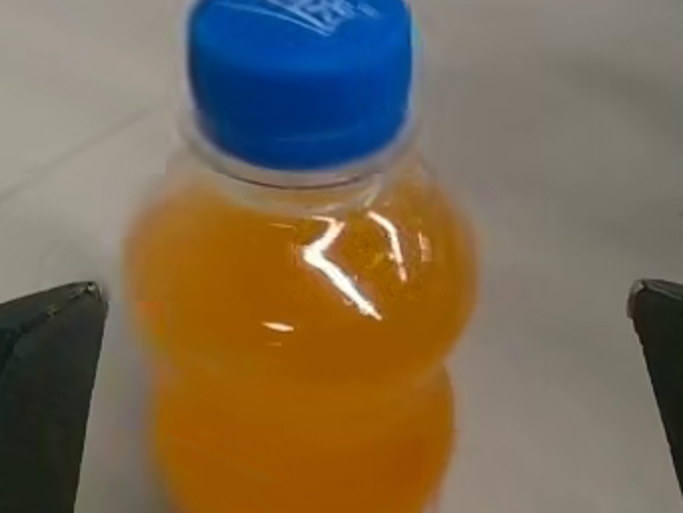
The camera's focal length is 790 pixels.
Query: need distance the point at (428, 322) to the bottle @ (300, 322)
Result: 2.1 centimeters
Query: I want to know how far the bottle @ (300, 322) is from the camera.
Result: 10.5 centimeters
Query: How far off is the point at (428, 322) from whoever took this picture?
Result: 11.6 centimeters
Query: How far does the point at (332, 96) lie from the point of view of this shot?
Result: 9.1 centimeters
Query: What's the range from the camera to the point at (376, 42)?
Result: 9.4 centimeters
